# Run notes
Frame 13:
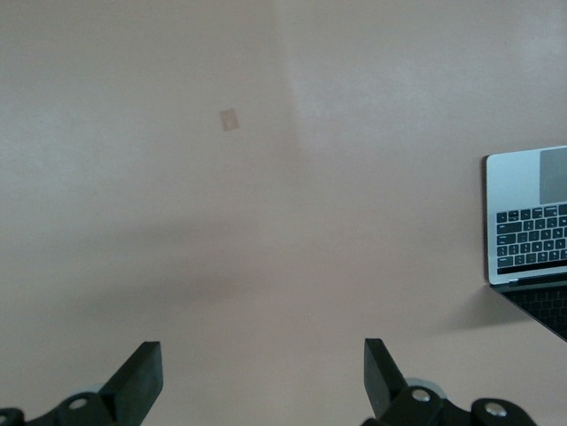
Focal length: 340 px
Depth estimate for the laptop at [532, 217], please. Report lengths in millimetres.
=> 537 mm
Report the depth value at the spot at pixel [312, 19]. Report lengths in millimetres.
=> 487 mm
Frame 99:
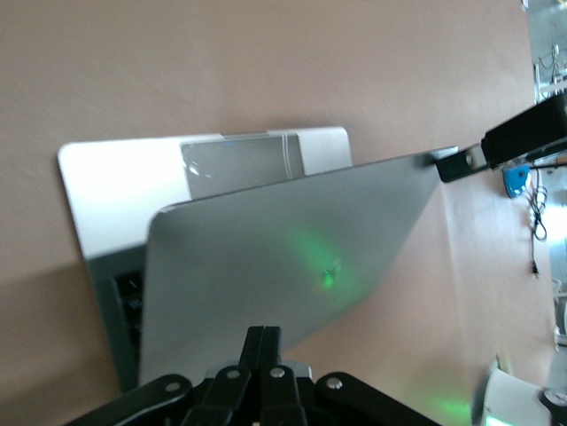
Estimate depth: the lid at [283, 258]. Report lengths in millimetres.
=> 260 mm
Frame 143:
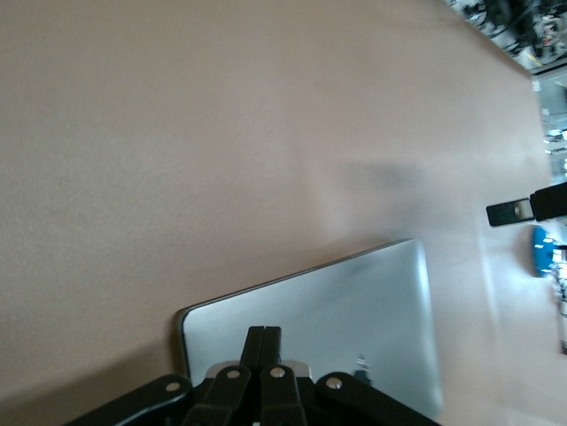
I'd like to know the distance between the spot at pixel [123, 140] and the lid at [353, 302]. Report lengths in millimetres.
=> 240 mm
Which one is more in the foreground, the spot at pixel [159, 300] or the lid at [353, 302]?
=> The spot at pixel [159, 300]
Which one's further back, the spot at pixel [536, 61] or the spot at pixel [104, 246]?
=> The spot at pixel [536, 61]
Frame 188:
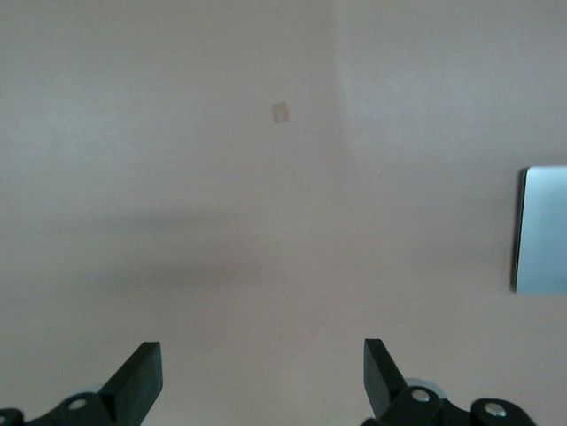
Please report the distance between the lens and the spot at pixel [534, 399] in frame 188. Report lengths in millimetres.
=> 611 mm
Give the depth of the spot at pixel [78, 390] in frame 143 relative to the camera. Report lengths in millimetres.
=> 173 mm
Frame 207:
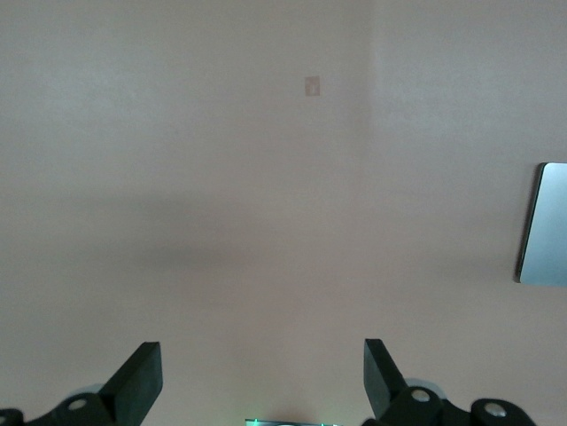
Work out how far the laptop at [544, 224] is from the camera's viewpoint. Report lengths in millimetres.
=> 571 mm
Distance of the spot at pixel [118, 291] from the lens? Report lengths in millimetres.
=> 638 mm
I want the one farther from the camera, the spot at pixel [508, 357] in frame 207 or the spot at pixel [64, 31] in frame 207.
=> The spot at pixel [508, 357] in frame 207
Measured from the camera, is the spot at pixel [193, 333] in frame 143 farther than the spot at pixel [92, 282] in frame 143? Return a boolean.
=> True
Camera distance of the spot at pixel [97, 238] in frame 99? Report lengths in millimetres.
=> 233 mm
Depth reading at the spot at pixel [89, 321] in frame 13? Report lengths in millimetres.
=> 556 mm
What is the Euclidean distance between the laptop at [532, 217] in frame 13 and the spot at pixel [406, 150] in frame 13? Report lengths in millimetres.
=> 231 mm
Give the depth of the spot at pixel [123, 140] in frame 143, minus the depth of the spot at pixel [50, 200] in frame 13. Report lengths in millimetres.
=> -319 mm
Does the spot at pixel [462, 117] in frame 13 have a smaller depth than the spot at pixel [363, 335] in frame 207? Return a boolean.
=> True
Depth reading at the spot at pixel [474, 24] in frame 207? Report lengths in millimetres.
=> 516 mm
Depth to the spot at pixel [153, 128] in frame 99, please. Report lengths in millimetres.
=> 268 mm
